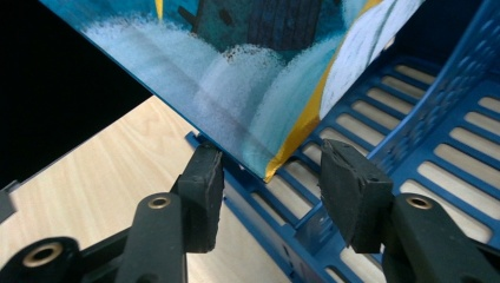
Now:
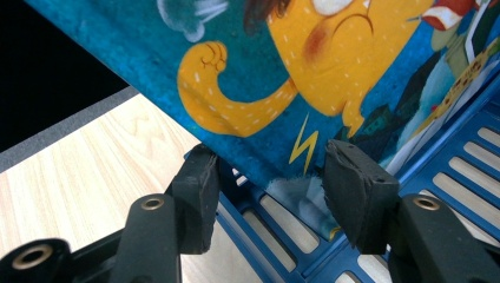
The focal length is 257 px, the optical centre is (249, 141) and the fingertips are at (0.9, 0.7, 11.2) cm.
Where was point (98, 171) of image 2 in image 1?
[115, 170]
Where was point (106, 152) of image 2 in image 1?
[122, 153]
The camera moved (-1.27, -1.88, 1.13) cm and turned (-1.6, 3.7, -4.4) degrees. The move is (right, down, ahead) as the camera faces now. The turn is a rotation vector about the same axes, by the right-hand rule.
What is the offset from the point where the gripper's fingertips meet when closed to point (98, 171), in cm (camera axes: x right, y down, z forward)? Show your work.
Match in image 1: (115, 170)
Lens distortion: small
Without the rotation = (115, 170) rotated by (1.6, -3.7, 4.4) degrees = (92, 152)
Parallax in y = 152 − 171 = -19 px
Pixels from centre = 152 − 141 = 11 px
Depth = (focal length × move down − pixels from centre × move ahead) / parallax = (257 × (-1.88) − 11 × 1.13) / (-19) = (-483.16 − 12.43) / (-19) = -495.59 / (-19) = 26.1 cm
Right of the camera ≈ -15.5 cm
Down from the camera ≈ 3.1 cm
From the fingertips = (right, down, depth) − fingertips = (-15.5, 3.1, 26.1) − (0.9, 0.7, 11.2) = (-16.4, 2.4, 14.9) cm
Between the fingers? no
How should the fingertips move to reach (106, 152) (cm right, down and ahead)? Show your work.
Match in image 1: (122, 153)
Lens distortion: small
Without the rotation = (122, 153) rotated by (1.6, -3.7, 4.4) degrees = (100, 135)
Parallax in y = 135 − 152 = -17 px
Pixels from centre = 135 − 141 = -6 px
Depth = (focal length × move down − pixels from centre × move ahead) / parallax = (257 × (-1.88) − (-6) × 1.13) / (-17) = (-483.16 − (-6.78)) / (-17) = -476.38 / (-17) = 28.0 cm
Right of the camera ≈ -15.7 cm
Down from the camera ≈ 1.3 cm
From the fingertips = (right, down, depth) − fingertips = (-15.7, 1.3, 28.0) − (0.9, 0.7, 11.2) = (-16.6, 0.6, 16.8) cm
Between the fingers? no
